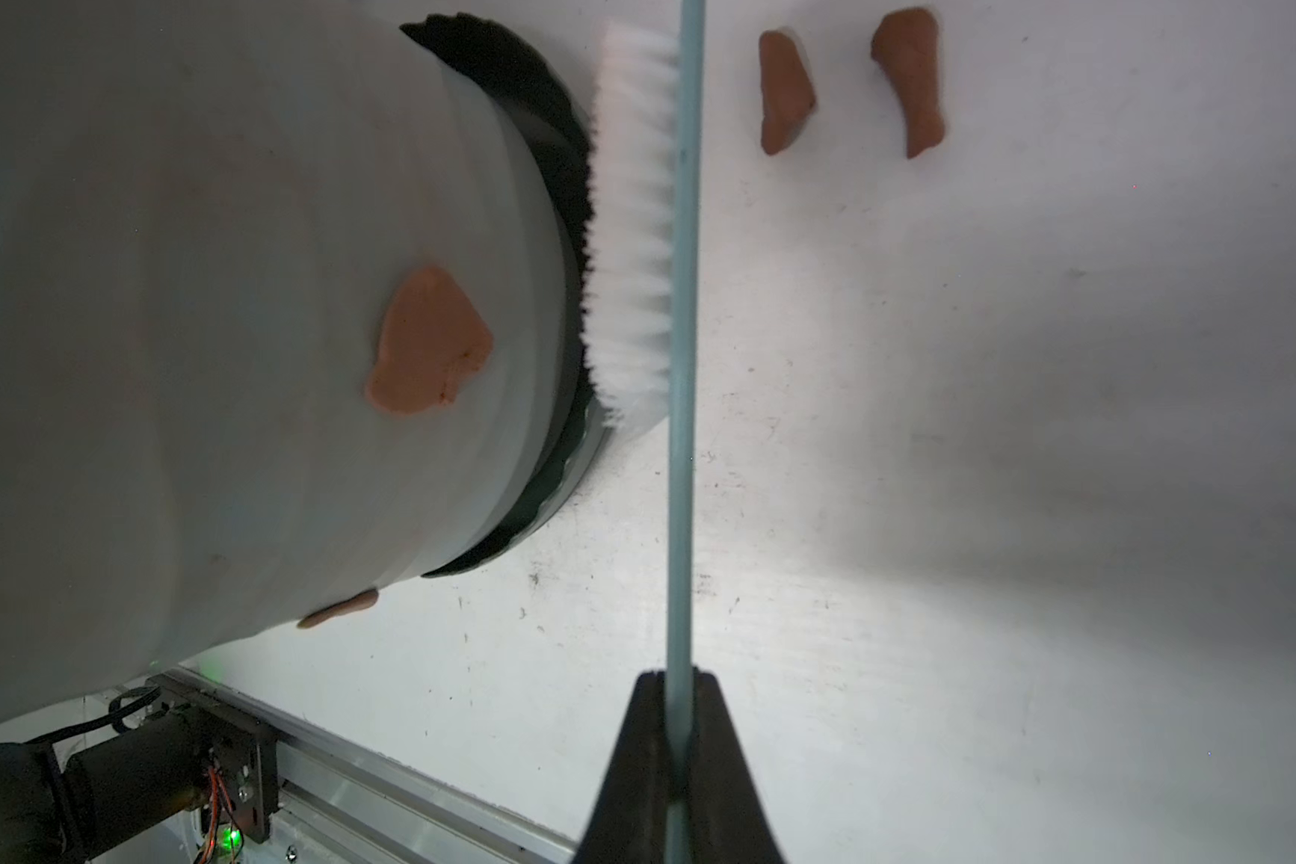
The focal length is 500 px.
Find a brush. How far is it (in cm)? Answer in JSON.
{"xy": [683, 433], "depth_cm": 7.8}
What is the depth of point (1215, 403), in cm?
11.8
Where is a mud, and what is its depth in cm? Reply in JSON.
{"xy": [429, 343], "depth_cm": 13.9}
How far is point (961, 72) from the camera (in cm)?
14.0
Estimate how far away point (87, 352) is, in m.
0.085
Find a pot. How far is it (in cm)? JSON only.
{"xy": [177, 278], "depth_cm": 9.4}
